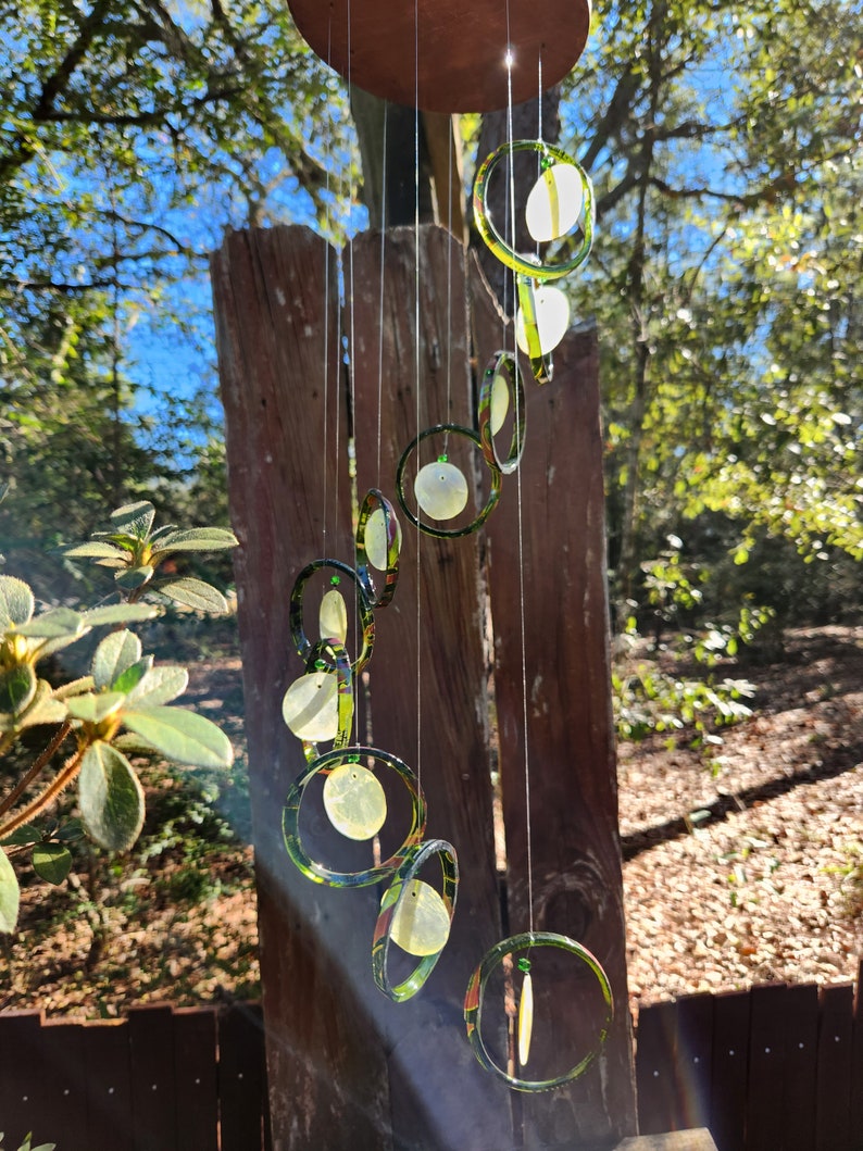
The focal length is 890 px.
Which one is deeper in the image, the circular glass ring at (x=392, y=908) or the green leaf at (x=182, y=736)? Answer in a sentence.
Of the green leaf at (x=182, y=736) and the circular glass ring at (x=392, y=908), the one farther from the camera is the circular glass ring.

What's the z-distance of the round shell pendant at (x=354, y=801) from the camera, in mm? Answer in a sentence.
Along the camera's viewing axis, the round shell pendant at (x=354, y=801) is 458 mm out.

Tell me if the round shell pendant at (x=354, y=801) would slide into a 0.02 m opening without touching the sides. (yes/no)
No

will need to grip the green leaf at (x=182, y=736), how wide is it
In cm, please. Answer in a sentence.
The true width of the green leaf at (x=182, y=736) is 2.1 cm.

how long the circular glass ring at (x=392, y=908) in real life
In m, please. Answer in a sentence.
In real life, the circular glass ring at (x=392, y=908) is about 0.081 m long.

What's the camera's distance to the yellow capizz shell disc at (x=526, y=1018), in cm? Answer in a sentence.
From the viewpoint of this photo, the yellow capizz shell disc at (x=526, y=1018) is 48.9 cm away.

